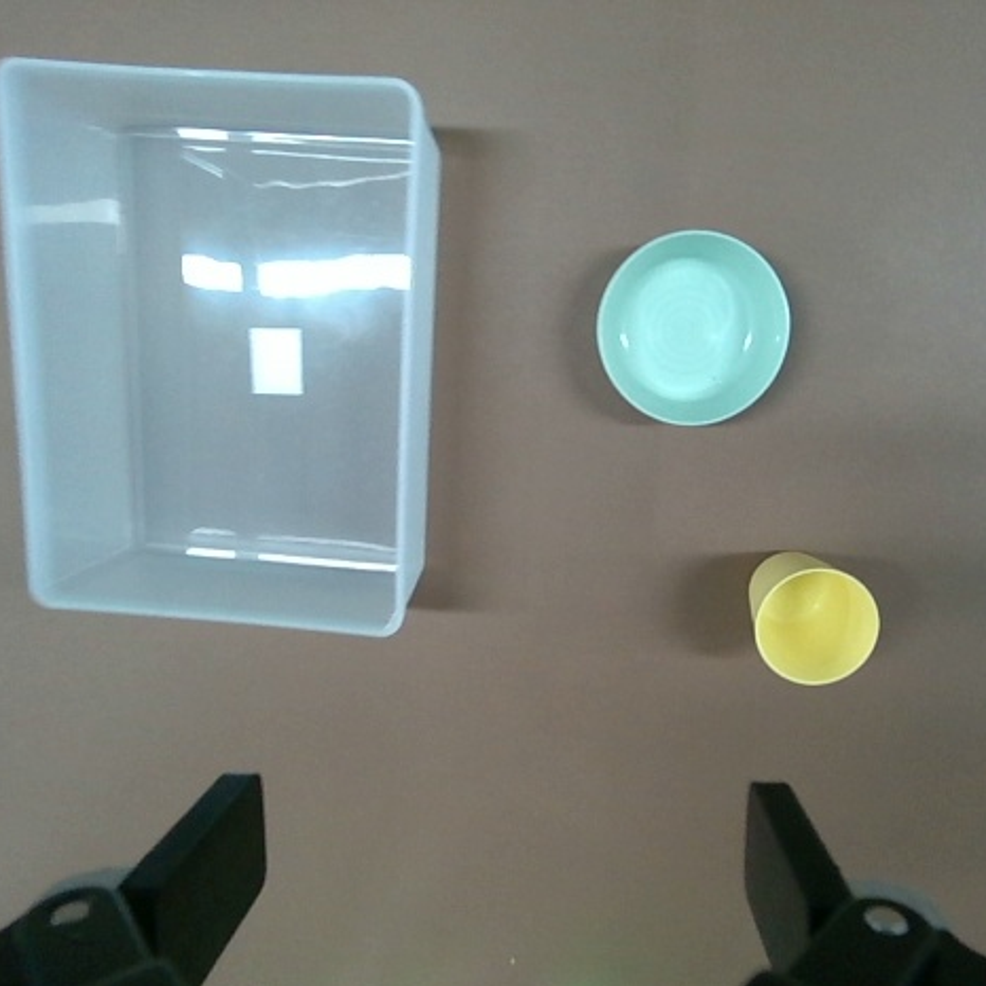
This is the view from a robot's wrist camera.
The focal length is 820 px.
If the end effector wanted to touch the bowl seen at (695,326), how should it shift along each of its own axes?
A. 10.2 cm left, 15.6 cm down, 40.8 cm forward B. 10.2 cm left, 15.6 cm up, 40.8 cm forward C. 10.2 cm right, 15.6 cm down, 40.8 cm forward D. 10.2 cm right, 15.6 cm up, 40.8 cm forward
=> D. 10.2 cm right, 15.6 cm up, 40.8 cm forward
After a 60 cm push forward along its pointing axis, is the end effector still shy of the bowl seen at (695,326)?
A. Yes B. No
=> B. No
